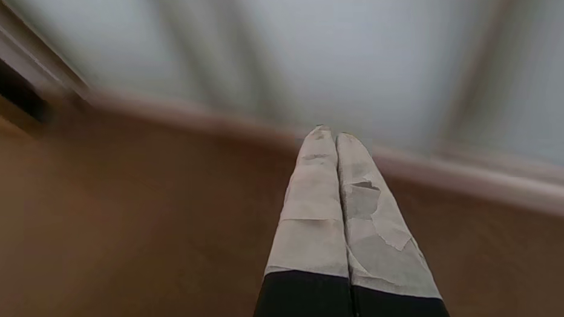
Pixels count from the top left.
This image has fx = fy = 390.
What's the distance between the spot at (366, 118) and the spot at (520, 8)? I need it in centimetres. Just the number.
33.3

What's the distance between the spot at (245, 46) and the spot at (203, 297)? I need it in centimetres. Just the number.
51.0

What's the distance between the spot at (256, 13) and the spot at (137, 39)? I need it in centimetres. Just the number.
29.0

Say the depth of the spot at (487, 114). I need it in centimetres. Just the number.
58.1

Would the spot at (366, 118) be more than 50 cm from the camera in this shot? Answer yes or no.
yes

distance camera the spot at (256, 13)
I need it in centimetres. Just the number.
56.2

